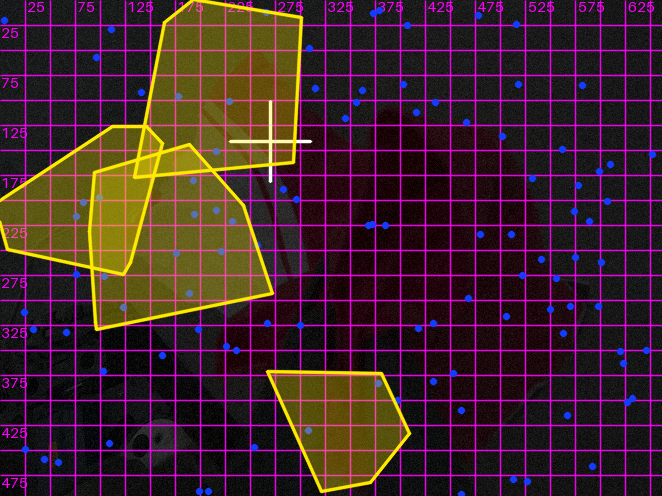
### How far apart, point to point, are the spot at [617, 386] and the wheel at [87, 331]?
0.594 metres

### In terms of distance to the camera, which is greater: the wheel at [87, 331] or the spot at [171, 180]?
the wheel at [87, 331]

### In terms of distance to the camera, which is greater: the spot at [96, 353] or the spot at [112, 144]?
the spot at [96, 353]

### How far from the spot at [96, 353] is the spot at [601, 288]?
0.577 metres

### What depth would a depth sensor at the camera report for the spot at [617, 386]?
0.163 metres

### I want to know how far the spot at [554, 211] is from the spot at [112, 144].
0.355 metres

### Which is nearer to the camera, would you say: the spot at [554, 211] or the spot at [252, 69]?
the spot at [554, 211]

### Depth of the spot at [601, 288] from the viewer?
0.175 metres

